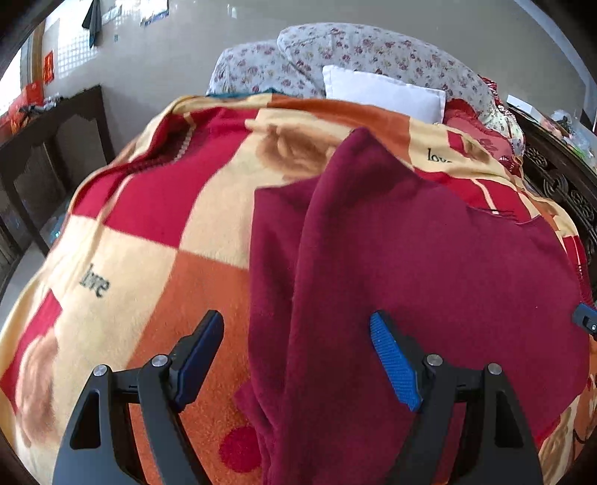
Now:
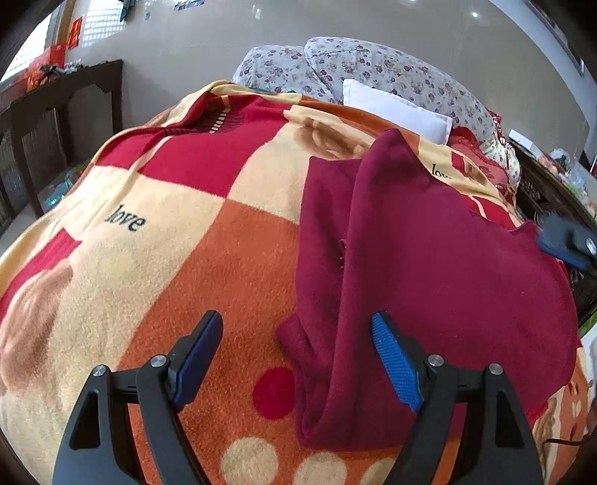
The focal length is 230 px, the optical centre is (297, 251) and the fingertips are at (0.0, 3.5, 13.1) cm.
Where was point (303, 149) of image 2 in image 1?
[265, 166]
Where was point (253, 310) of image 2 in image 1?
[212, 374]
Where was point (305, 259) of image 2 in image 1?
[255, 314]
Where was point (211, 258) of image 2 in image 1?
[169, 321]
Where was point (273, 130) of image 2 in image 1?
[231, 149]
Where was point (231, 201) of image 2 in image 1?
[183, 252]
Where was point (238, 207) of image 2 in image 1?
[190, 259]
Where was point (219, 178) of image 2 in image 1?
[173, 223]
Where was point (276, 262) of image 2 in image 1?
[231, 320]
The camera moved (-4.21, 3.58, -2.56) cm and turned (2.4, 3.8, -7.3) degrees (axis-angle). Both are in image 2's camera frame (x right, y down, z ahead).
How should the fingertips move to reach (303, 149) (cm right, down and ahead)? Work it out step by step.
Match in image 1: (265, 166)
Lens distortion: small
Without the rotation = (265, 166) rotated by (-2.4, -3.8, 7.3) degrees = (260, 172)
Disparity in x = 260 - 303 = -43 px
Pixels from centre = 260 - 297 = -37 px
Depth = (focal length × move right - pixels from centre × move ahead) / disparity = (230 × (-4.21) - (-37) × (-2.56)) / (-43) = (-968.3 - 94.72) / (-43) = -1063.02 / (-43) = 24.7 cm
Right of the camera ≈ 0.8 cm
Down from the camera ≈ -11.8 cm
Offset = (right, down, depth) - fingertips = (0.8, -11.8, 24.7) - (0.0, 3.5, 13.1) = (0.8, -15.3, 11.6) cm
Between the fingers? no
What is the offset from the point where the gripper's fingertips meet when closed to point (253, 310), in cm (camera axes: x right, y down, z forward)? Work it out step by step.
Match in image 1: (212, 374)
Lens distortion: too large to triangulate
Depth by eye ≈ 13.9 cm
Right of the camera = (x - centre x) × depth / focal length = (253 - 297) × 13.9 / 230 = -2.7 cm
Down from the camera = (y - centre y) × depth / focal length = (310 - 251) × 13.9 / 230 = 3.6 cm
Offset = (right, down, depth) - fingertips = (-2.7, 3.6, 13.9) - (0.0, 3.5, 13.1) = (-2.7, 0.1, 0.8) cm
Between the fingers? maybe
